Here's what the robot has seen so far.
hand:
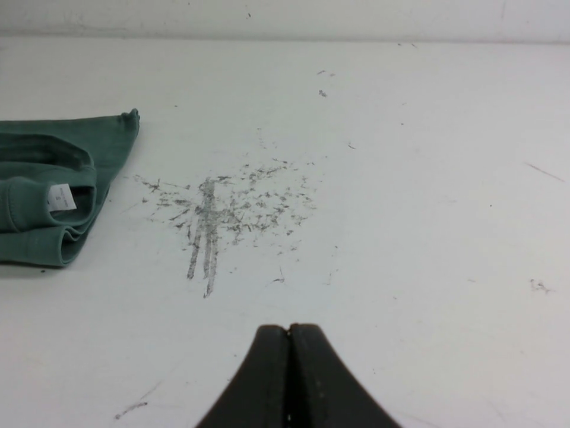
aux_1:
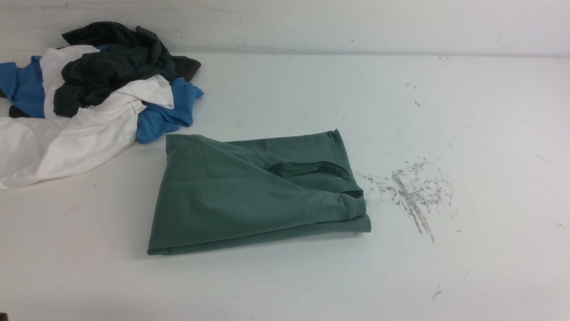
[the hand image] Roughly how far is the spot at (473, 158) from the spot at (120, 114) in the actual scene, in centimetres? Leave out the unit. 36.8
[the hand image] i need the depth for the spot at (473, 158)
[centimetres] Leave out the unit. 48.2
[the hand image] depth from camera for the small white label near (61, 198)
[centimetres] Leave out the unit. 35.9
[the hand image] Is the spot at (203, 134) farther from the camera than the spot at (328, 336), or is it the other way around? spot at (203, 134)
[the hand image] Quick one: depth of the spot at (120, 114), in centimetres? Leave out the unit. 58.9
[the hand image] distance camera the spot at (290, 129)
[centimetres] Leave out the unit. 54.2
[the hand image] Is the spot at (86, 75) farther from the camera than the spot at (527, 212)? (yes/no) yes
